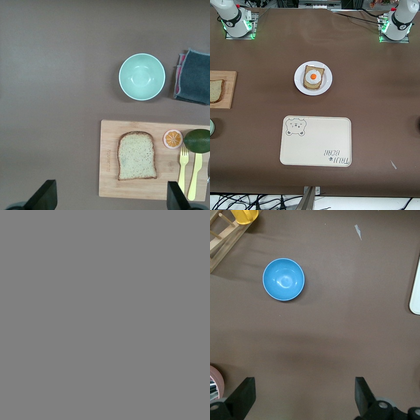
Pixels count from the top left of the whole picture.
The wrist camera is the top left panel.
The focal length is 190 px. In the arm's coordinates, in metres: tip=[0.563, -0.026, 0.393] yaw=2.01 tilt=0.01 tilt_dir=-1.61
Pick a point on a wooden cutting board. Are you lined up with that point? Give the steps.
Wooden cutting board: at (111, 186)
Where the gripper would land: (123, 123)
Offset right in the image ≈ -0.040 m
Offset up in the image ≈ -0.195 m
Image right, in the arm's axes = (cos(yaw), sin(yaw)) = (cos(2.01), sin(2.01)) = (-0.425, 0.905)
Image up, in the arm's axes = (-sin(yaw), cos(yaw)) = (-0.905, -0.425)
Move = offset right × image right + offset up × image up = -0.040 × (-0.425, 0.905) + (-0.195) × (-0.905, -0.425) = (0.193, 0.047) m
New position = tip + move = (0.563, -0.026) + (0.193, 0.047) = (0.756, 0.021) m
Length of the move = √(0.193² + 0.047²) = 0.199 m
Lined up (within 0.02 m)? 0.199 ≥ 0.02, so no
